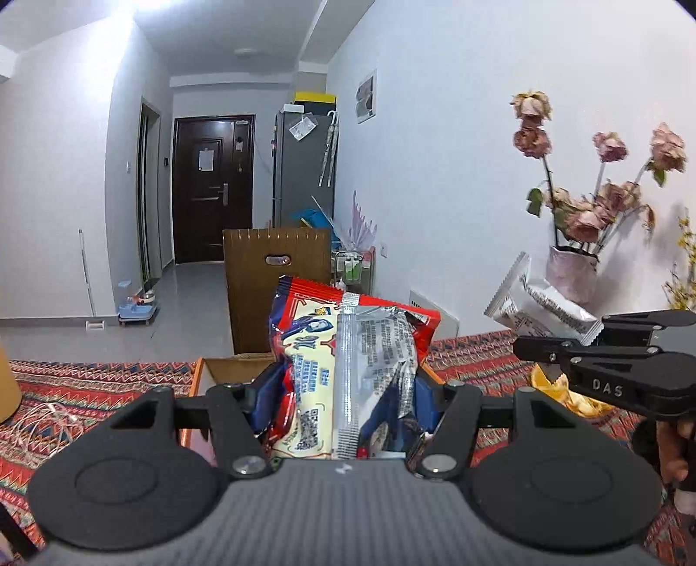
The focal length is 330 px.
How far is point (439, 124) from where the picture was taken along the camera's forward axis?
125.7cm

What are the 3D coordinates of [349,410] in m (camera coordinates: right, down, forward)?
(0.002, 0.045, 0.115)

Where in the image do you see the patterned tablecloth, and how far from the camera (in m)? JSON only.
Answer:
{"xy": [100, 383], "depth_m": 0.444}

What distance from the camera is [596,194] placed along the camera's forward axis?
45.0 cm

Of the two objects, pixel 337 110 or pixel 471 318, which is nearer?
pixel 471 318

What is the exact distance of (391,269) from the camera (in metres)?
1.85

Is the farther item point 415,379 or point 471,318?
point 471,318

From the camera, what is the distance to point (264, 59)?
3167 millimetres

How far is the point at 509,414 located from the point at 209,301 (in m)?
3.21

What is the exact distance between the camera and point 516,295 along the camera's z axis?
0.21m

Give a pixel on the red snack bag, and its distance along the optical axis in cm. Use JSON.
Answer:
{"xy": [348, 348], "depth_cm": 13.9}

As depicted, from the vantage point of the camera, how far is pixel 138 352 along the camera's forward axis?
6.285ft

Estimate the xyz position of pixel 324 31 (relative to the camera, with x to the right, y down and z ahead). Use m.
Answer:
(-0.193, -2.332, 2.254)

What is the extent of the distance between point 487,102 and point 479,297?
71.9 cm

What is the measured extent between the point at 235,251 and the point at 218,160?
370.7 centimetres

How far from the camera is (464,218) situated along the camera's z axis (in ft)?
3.88

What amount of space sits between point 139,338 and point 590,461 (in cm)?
265.6

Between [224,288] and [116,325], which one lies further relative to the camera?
[224,288]

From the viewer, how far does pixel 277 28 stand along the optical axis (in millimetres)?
2405
